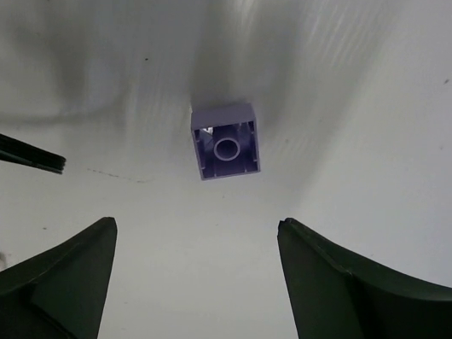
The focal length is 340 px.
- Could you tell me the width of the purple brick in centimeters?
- 3.0 centimeters
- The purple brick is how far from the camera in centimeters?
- 16.3 centimeters
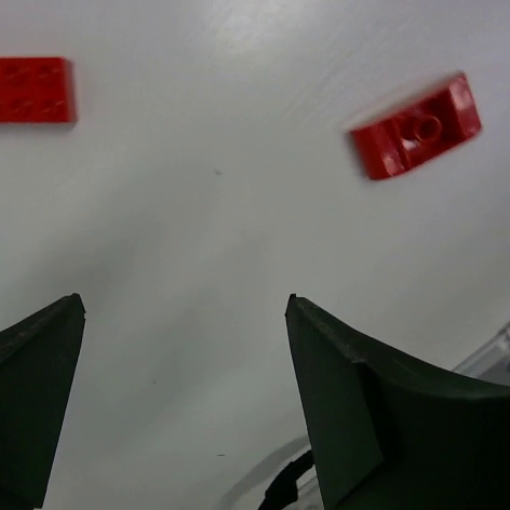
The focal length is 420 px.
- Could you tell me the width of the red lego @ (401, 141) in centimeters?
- 3.1 centimeters
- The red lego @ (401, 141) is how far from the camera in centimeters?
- 21.6 centimeters
